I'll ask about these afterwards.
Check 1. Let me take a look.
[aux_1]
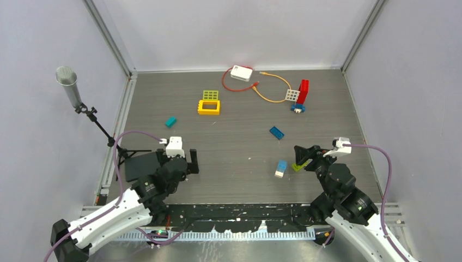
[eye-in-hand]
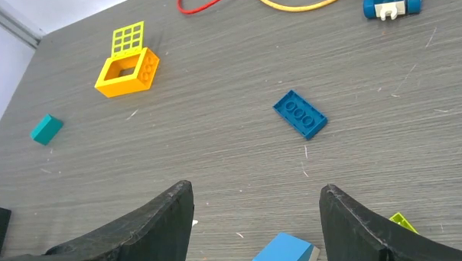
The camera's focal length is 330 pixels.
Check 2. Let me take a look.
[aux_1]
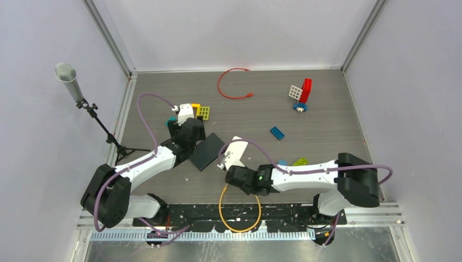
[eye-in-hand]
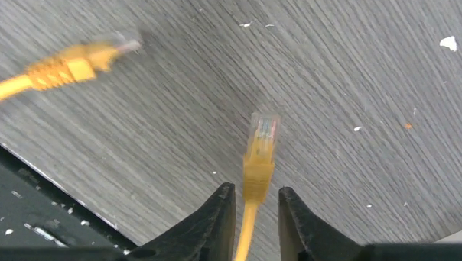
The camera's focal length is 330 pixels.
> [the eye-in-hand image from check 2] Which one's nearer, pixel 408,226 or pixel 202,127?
Pixel 202,127, it seems.
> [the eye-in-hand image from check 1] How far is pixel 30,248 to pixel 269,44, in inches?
~18.2 inches
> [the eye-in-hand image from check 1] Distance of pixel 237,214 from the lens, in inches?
Approximately 14.1 inches.
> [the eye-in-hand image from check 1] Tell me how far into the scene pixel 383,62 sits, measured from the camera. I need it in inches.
Maybe 14.2 inches.
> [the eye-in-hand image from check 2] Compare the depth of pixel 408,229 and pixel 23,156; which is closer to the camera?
Closer: pixel 23,156
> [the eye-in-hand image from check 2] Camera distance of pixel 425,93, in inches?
6.5 inches from the camera.
